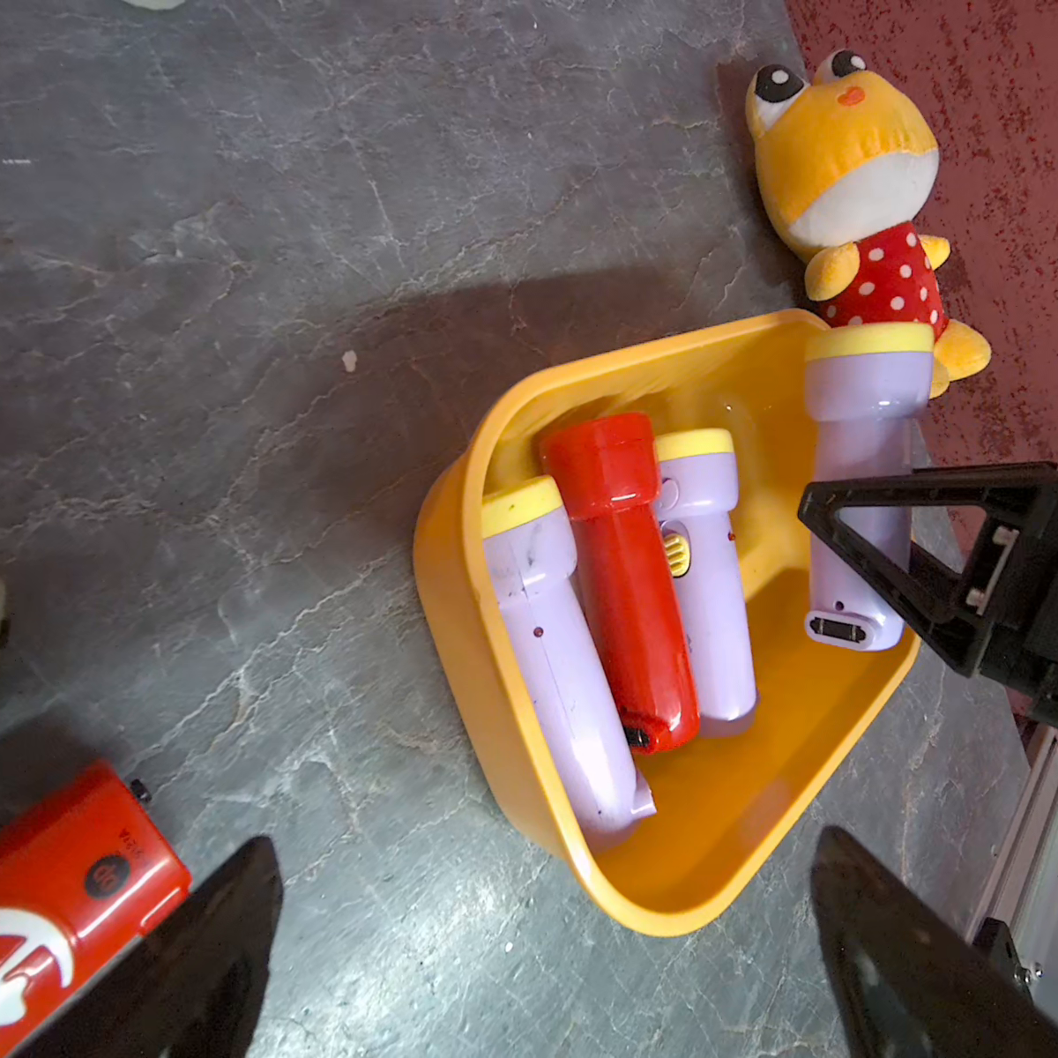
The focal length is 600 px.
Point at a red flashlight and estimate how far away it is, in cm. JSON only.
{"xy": [602, 465], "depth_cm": 21.6}
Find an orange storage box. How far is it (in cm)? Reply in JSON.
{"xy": [732, 809], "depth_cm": 21.8}
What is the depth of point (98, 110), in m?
0.18
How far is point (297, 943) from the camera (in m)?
0.17
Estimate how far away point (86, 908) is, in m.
0.12
